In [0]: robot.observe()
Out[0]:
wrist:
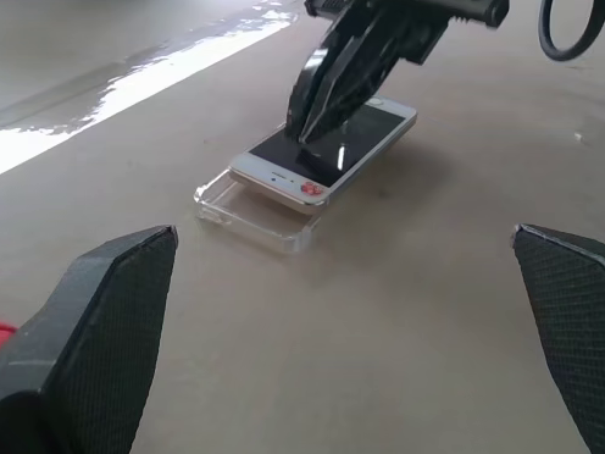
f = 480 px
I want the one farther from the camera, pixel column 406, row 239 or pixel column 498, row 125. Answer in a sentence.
In terms of distance to the camera, between pixel column 406, row 239 and pixel column 498, row 125 the larger belongs to pixel column 498, row 125.
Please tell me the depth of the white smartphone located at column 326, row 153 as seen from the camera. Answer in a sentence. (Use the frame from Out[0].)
The white smartphone located at column 326, row 153 sits 0.247 meters from the camera.
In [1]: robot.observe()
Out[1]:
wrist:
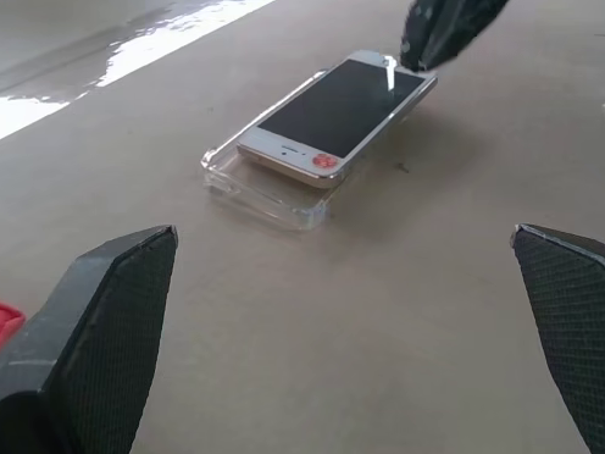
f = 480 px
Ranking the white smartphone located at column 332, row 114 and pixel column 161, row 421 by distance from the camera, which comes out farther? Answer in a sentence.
In terms of distance to the camera, between the white smartphone located at column 332, row 114 and pixel column 161, row 421 the larger belongs to the white smartphone located at column 332, row 114.
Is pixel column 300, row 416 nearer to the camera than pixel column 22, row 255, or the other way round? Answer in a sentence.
Of pixel column 22, row 255 and pixel column 300, row 416, nearest the camera position is pixel column 300, row 416.
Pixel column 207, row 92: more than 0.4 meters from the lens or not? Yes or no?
no
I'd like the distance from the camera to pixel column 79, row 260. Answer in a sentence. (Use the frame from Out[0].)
Looking through the camera, pixel column 79, row 260 is about 0.075 meters away.
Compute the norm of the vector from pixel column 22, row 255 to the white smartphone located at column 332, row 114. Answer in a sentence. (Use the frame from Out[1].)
Taking depth into account, pixel column 22, row 255 and the white smartphone located at column 332, row 114 are 0.151 meters apart.
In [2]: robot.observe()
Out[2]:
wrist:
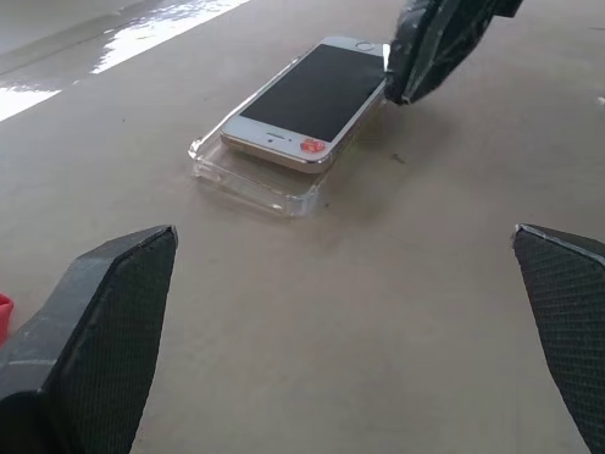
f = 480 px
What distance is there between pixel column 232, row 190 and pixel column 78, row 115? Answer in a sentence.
The estimated distance from pixel column 78, row 115 to pixel column 232, row 190 is 0.090 meters.
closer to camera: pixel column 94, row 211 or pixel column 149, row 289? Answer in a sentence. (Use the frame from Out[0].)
Comparing pixel column 94, row 211 with pixel column 149, row 289, the nearer to the camera is pixel column 149, row 289.
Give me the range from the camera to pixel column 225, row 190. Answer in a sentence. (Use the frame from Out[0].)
By my estimate, pixel column 225, row 190 is 0.238 meters from the camera.
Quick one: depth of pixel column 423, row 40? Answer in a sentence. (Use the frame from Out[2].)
In camera coordinates, pixel column 423, row 40 has a depth of 0.221 meters.
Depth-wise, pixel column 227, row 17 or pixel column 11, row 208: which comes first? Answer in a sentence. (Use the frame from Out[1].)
The nearer to the camera, of pixel column 227, row 17 and pixel column 11, row 208, is pixel column 11, row 208.
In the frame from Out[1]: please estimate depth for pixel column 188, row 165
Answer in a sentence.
The distance from the camera to pixel column 188, row 165 is 0.222 meters.
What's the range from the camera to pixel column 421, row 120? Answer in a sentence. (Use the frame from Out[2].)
Seen from the camera, pixel column 421, row 120 lies at a depth of 0.257 meters.
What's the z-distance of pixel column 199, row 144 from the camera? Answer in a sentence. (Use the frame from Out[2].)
The depth at pixel column 199, row 144 is 0.225 meters.
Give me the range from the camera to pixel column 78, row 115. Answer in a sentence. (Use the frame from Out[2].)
The camera's distance to pixel column 78, row 115 comes out to 0.230 meters.
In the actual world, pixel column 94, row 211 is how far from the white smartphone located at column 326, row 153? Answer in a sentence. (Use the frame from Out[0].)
In the real scene, pixel column 94, row 211 and the white smartphone located at column 326, row 153 are separated by 0.115 meters, point to point.
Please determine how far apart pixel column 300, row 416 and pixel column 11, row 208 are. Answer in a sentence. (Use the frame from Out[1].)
Taking depth into account, pixel column 300, row 416 and pixel column 11, row 208 are 0.140 meters apart.
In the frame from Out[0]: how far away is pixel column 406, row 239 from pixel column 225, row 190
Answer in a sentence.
The distance from pixel column 225, row 190 to pixel column 406, row 239 is 0.091 meters.
